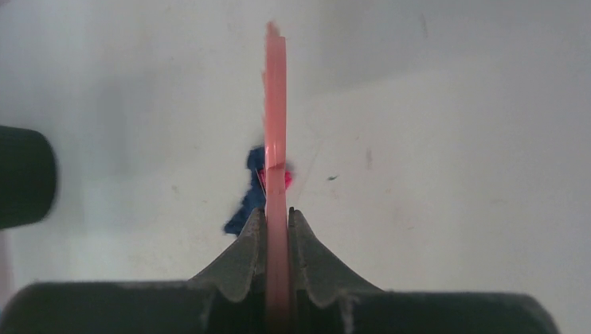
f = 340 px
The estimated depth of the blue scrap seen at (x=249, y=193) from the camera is 43.7 cm.
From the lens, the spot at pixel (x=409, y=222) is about 35.5 cm away.
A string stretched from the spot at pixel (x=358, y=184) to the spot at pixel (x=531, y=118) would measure 16.8 cm.
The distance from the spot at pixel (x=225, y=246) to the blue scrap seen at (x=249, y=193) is 8.3 cm.
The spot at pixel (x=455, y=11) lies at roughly 33.5 cm from the camera.
